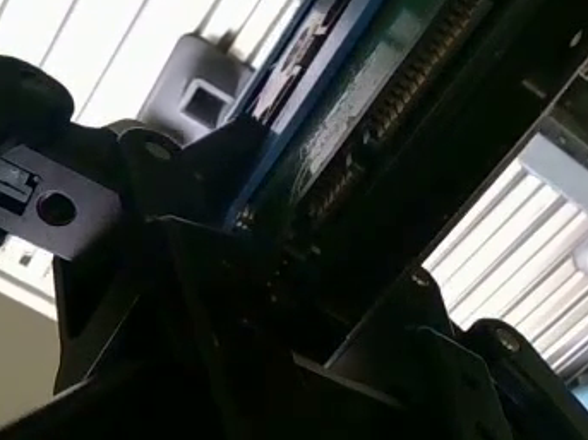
Query: How much is the distance from the spot at x=357, y=293 to the spot at x=525, y=137? Use meters. Roughly is fine. Just the number.
Result: 0.03
Query: How much is the distance from the spot at x=35, y=228 to the spot at x=304, y=158? Use meters. Roughly is fine. Just the number.
Result: 0.04
Query: Could you check if the spot at x=35, y=228 is closer to the camera than 0.056 metres? Yes or no?
Result: no
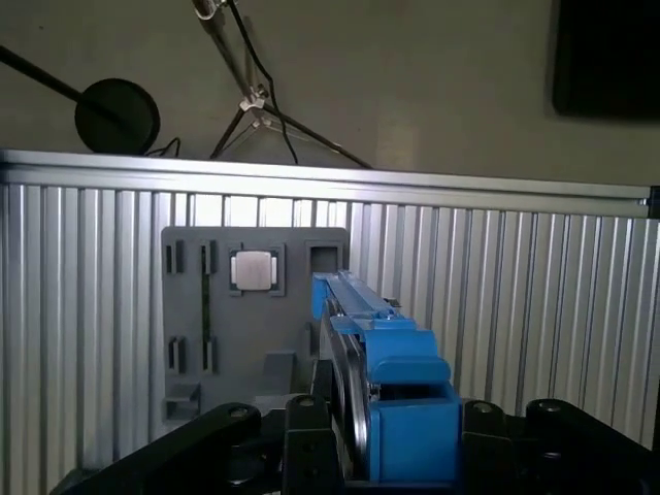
Query: How much is the distance from the spot at x=589, y=139 to the spot at x=545, y=348? Use meters. Roughly is fine. Just the number.
Result: 1.14
Query: How much is the distance from the spot at x=536, y=123 to the spot at x=293, y=272? Use meters. Roughly is fine. Just the number.
Result: 1.21
Query: Could you check if the spot at x=528, y=100 is closer to the camera than 0.9 metres? Yes or no?
Result: no
